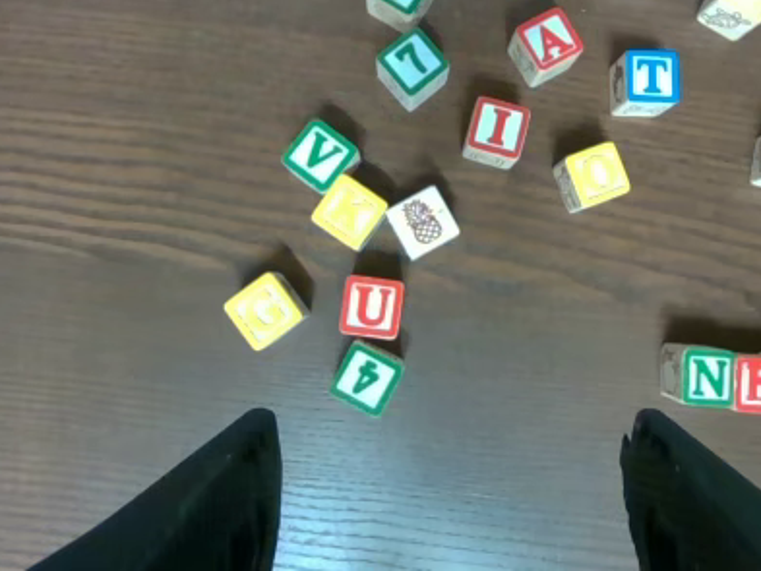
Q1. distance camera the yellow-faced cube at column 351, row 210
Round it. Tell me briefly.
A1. About 13 inches.

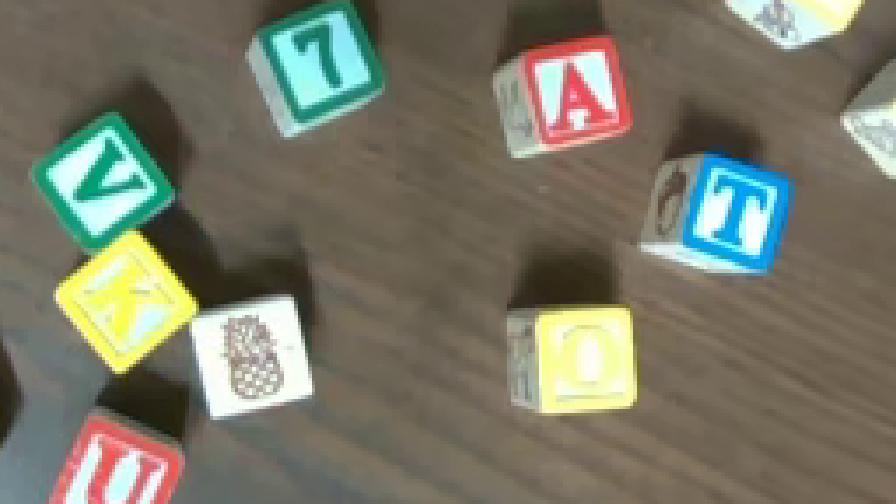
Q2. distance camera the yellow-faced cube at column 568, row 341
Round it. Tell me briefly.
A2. About 13 inches.

